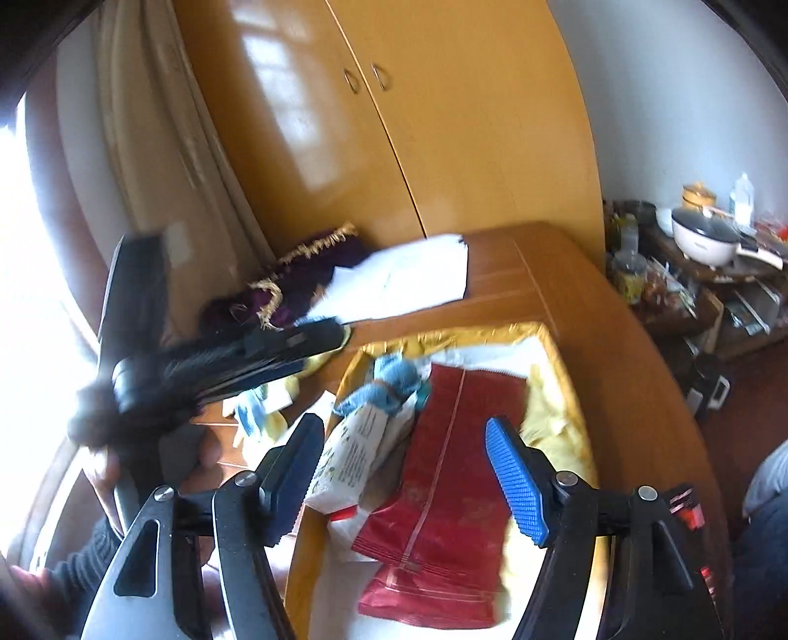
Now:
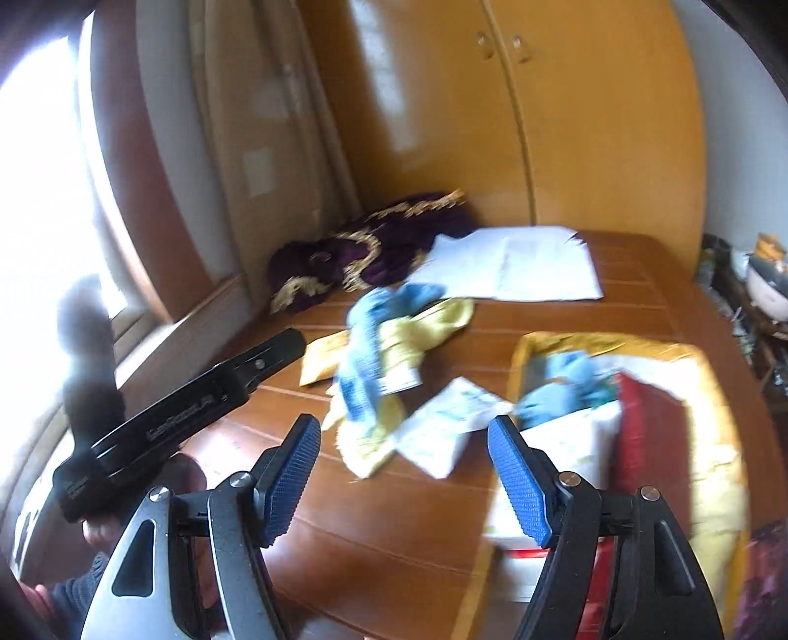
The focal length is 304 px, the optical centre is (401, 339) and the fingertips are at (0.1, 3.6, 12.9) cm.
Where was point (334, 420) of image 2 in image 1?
[240, 438]
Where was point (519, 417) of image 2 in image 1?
[338, 415]
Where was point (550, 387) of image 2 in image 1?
[364, 388]
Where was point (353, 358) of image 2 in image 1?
[246, 390]
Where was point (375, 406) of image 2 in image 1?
[259, 424]
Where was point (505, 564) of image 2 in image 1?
[330, 528]
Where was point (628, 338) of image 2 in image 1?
[462, 330]
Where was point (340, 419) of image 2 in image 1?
[243, 437]
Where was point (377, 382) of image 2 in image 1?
[261, 405]
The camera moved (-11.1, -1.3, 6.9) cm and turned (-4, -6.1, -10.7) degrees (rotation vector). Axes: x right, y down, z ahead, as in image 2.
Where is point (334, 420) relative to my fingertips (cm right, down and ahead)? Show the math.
Match in image 1: (240, 438)
Lens distortion: too large to triangulate
Depth by eye ≈ 26.3 cm
Right of the camera ≈ -6.1 cm
Down from the camera ≈ 7.3 cm
From the fingertips = (right, down, depth) - fingertips = (-6.1, 7.3, 26.3) - (0.1, 3.6, 12.9) = (-6.2, 3.7, 13.4) cm
Between the fingers? no
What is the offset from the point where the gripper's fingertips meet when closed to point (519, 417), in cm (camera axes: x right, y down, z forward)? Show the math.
Match in image 1: (338, 415)
Lens distortion: too large to triangulate
Depth by eye ≈ 18.2 cm
Right of the camera ≈ 7.7 cm
Down from the camera ≈ 5.1 cm
From the fingertips = (right, down, depth) - fingertips = (7.7, 5.1, 18.2) - (0.1, 3.6, 12.9) = (7.6, 1.5, 5.3) cm
Between the fingers? no
